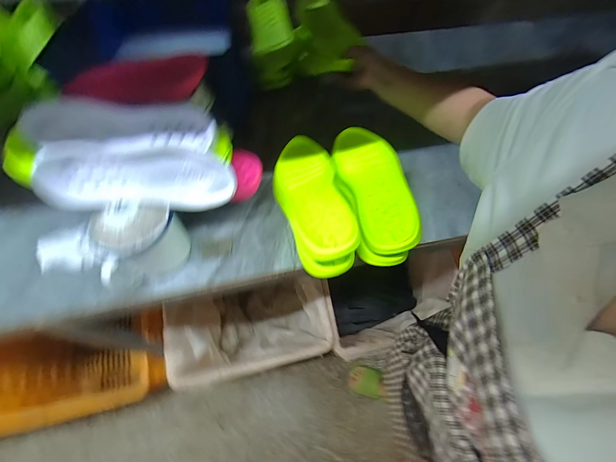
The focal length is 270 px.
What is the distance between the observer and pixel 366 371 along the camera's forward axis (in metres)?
1.15

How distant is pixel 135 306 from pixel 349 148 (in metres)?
0.47

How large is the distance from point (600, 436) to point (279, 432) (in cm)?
120.1

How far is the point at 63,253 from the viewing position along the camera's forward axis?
44.2cm

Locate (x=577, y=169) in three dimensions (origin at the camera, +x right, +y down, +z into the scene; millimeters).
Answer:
(201, -46, 198)

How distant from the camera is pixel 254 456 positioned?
3.395 feet

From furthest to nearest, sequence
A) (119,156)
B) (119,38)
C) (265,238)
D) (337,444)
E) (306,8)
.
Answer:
(337,444) > (119,38) > (306,8) > (265,238) > (119,156)

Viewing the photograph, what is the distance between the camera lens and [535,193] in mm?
221

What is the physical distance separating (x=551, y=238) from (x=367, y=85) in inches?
18.88

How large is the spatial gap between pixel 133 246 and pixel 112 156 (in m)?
0.12

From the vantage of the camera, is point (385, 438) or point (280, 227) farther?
point (385, 438)

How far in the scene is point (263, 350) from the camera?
2.591ft

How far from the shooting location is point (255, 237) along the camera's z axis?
47.6 cm

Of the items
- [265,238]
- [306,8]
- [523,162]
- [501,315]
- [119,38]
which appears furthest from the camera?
[119,38]

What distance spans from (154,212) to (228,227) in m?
0.14

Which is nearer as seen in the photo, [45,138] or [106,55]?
[45,138]

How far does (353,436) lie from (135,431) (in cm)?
88.7

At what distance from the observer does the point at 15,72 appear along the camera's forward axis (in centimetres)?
65.6

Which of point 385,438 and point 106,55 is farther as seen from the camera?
point 385,438

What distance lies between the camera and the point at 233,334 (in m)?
1.03

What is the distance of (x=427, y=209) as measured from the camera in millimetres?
514

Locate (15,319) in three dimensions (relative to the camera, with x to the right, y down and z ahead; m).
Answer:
(-0.428, 0.129, 0.389)

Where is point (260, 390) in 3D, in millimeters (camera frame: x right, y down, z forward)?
(-203, 684, 1140)
